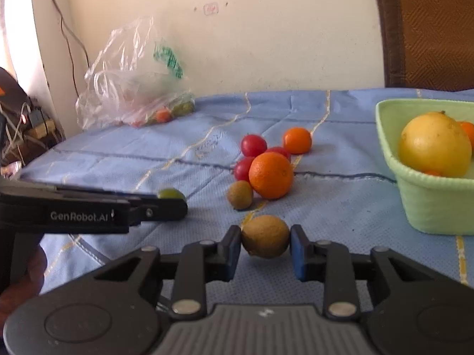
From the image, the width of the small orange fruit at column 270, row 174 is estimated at 3.8cm.
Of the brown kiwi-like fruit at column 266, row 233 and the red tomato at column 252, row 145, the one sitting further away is the red tomato.
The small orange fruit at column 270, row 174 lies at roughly 21.1cm from the camera.
